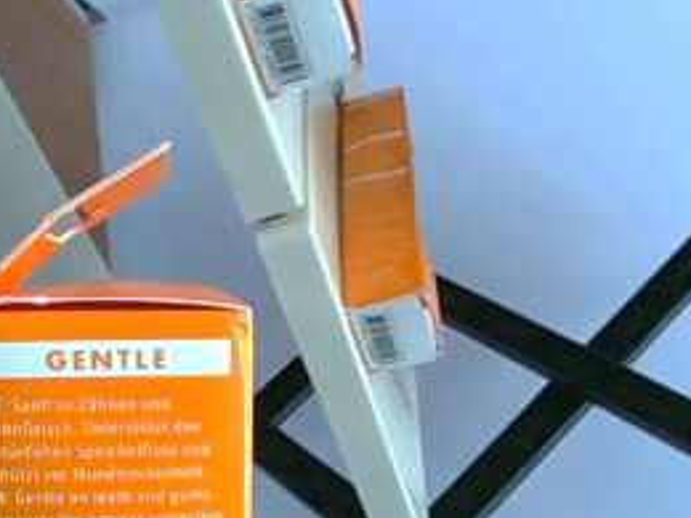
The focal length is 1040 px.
1. depth of the point at (237,70)
1: 13 inches
2: 20 inches
1: 13 inches
2. Depth estimate for the point at (75,59), please.
1: 32 inches
2: 145 inches
3: 15 inches
4: 68 inches
1: 32 inches
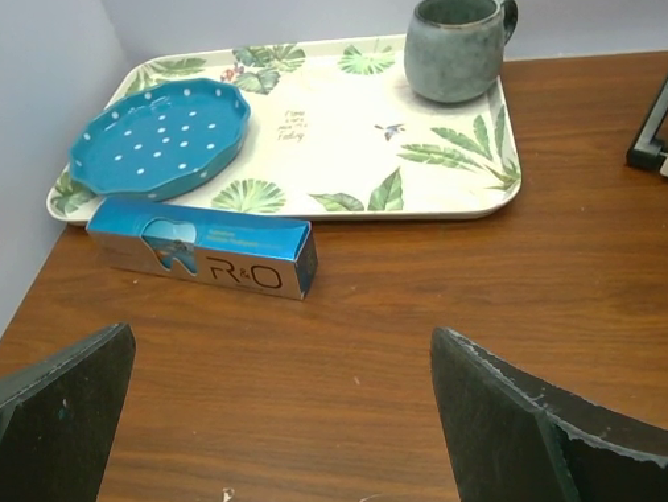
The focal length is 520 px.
3. depth of the point at (102,337)
1: 5 inches
2: 11 inches
1: 5 inches
4. Depth estimate for the point at (416,229), please.
1: 17 inches
2: 57 inches
3: 31 inches
1: 17 inches
